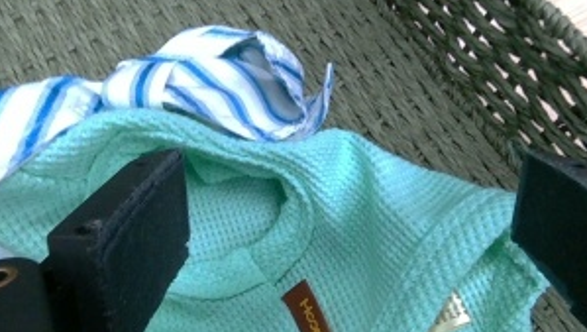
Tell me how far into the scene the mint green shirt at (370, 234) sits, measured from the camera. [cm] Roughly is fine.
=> 14
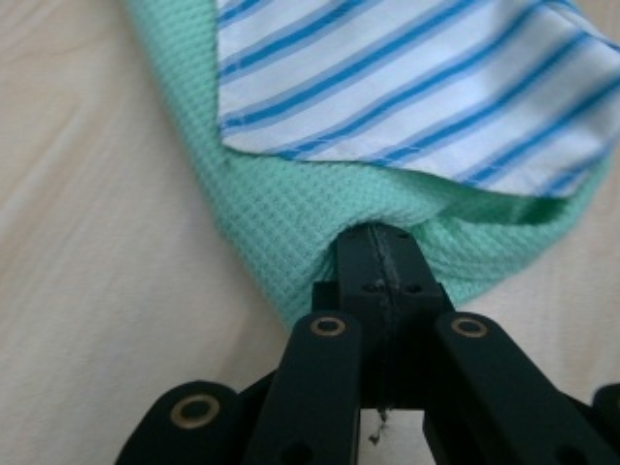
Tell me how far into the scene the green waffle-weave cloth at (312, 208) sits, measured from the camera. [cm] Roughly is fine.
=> 9
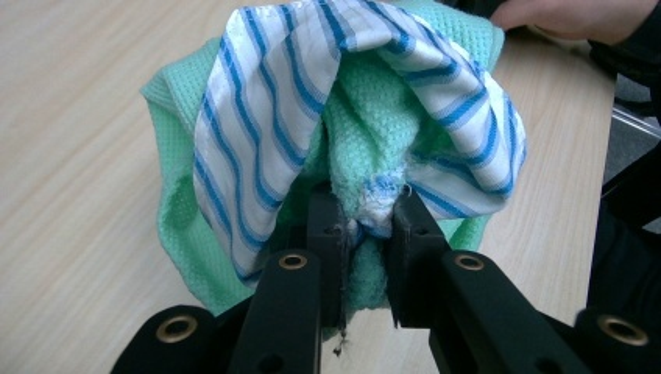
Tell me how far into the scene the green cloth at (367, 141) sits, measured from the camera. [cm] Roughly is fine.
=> 9
